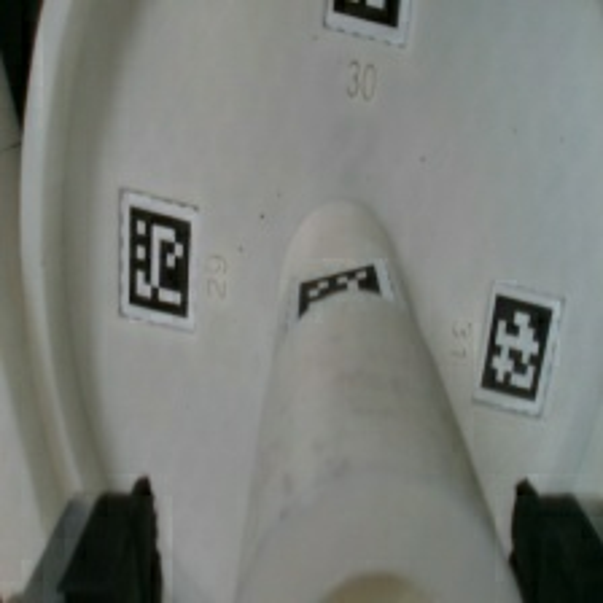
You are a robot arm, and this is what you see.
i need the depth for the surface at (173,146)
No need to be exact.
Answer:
~14 cm
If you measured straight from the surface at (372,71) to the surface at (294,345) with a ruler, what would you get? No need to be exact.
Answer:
~7 cm
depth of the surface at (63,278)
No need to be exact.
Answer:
~14 cm
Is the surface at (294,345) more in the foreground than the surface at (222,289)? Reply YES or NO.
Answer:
YES
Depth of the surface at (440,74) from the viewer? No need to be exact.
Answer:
~13 cm
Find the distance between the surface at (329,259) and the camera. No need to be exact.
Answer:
~12 cm
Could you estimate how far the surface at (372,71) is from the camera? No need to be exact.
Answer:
~13 cm
